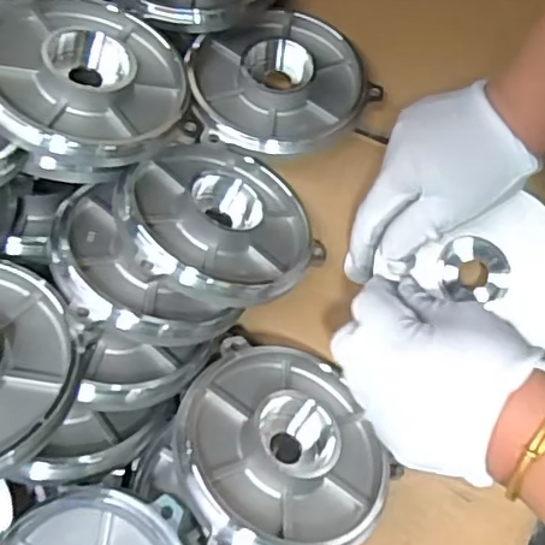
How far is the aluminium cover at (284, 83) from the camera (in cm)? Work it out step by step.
Edge pixels: (190, 88), (381, 90)
Physical size ≈ 12.0 cm
Size in the image = sqrt((381 - 190)^2 + (90 - 88)^2) = 191 px
Focal length ≈ 680 px
Distance = focal length * physical size / size in the image = 680 * 12.0 / 191 = 42.7 cm
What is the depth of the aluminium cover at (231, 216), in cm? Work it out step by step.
Edge pixels: (120, 220), (310, 220)
Physical size ≈ 10.6 cm
Size in the image = 310 - 120 = 190 px
Distance = focal length * physical size / size in the image = 680 * 10.6 / 190 = 37.9 cm
